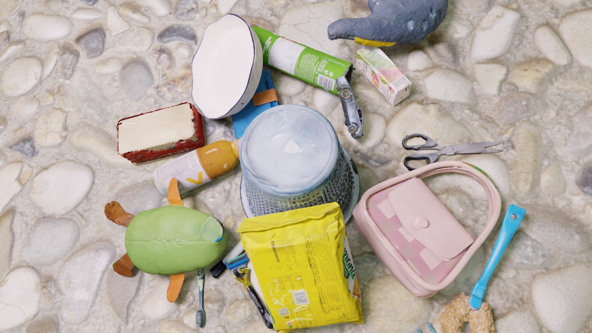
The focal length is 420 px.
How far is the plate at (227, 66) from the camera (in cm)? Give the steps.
Opposite edges: (245, 21), (204, 117)
Actual size across the view ≈ 20.8 cm
Apparent size = √((245 − 204)² + (117 − 21)²) = 104 px
Distance = focal length × actual size ÷ apparent size = 420 × 20.8 ÷ 104 = 84.0 cm
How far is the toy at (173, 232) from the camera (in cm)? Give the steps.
Opposite edges: (105, 205), (183, 283)
Actual size across the view ≈ 20.1 cm
Apparent size = √((183 − 105)² + (283 − 205)²) = 110 px
Distance = focal length × actual size ÷ apparent size = 420 × 20.1 ÷ 110 = 76.7 cm
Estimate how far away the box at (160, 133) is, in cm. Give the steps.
Opposite edges: (117, 144), (203, 122)
Actual size across the view ≈ 18.0 cm
Apparent size = √((203 − 117)² + (144 − 122)²) = 89 px
Distance = focal length × actual size ÷ apparent size = 420 × 18.0 ÷ 89 = 84.9 cm
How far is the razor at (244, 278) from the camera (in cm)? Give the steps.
Opposite edges: (228, 260), (273, 328)
Actual size across the view ≈ 14.6 cm
Apparent size = √((273 − 228)² + (328 − 260)²) = 82 px
Distance = focal length × actual size ÷ apparent size = 420 × 14.6 ÷ 82 = 74.8 cm
